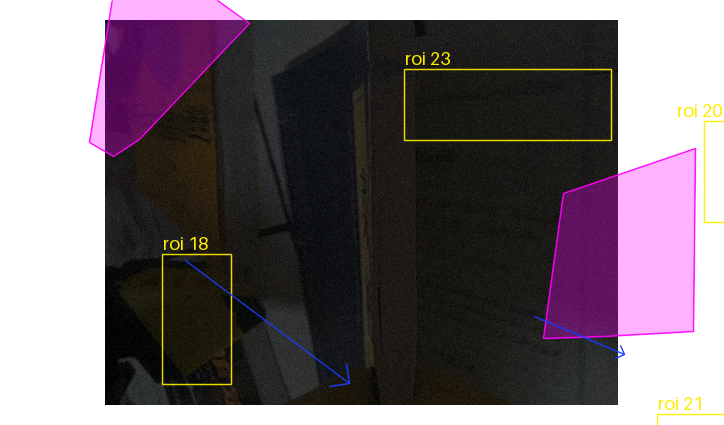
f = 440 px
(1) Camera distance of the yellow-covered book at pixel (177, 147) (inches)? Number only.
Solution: 9.6
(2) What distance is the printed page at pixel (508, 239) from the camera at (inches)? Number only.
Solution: 4.7
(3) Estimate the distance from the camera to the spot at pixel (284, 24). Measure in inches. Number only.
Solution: 6.9
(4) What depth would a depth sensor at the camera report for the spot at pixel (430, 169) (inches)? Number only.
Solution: 5.4
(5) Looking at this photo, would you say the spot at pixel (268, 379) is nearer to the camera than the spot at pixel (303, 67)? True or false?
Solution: False.
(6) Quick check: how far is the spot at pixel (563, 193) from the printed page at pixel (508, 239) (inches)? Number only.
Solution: 0.8
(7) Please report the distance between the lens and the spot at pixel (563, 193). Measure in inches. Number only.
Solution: 4.2
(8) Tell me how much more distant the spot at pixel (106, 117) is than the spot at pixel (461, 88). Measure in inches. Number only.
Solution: 7.5
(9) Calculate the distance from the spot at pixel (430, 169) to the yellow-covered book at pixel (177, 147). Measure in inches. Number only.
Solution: 6.4
